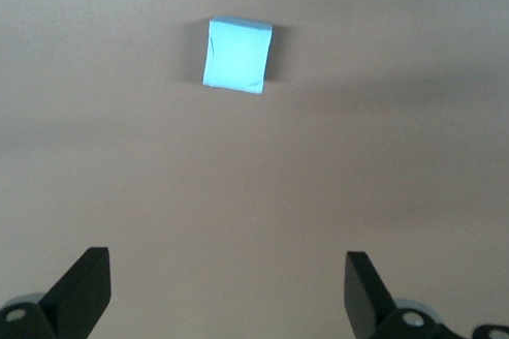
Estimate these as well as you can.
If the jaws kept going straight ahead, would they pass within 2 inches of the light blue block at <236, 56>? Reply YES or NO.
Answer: NO
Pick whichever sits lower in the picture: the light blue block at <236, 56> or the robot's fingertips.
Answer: The robot's fingertips
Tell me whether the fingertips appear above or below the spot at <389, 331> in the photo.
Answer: Above
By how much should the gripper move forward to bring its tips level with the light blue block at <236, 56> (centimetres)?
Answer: About 22.6 centimetres
